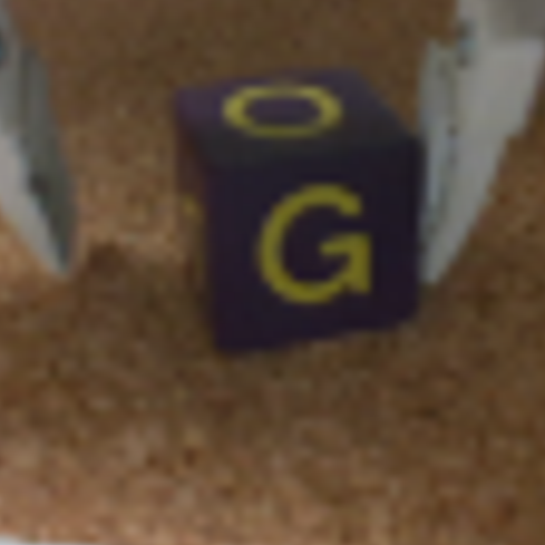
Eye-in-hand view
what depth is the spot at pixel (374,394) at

Roughly 163 millimeters from the viewpoint.

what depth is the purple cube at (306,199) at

Roughly 160 millimeters from the viewpoint.

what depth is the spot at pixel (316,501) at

Roughly 144 millimeters from the viewpoint.

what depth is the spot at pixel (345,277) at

Roughly 169 millimeters from the viewpoint.

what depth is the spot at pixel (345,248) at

Roughly 166 millimeters from the viewpoint.

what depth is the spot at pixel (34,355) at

Roughly 174 millimeters from the viewpoint.

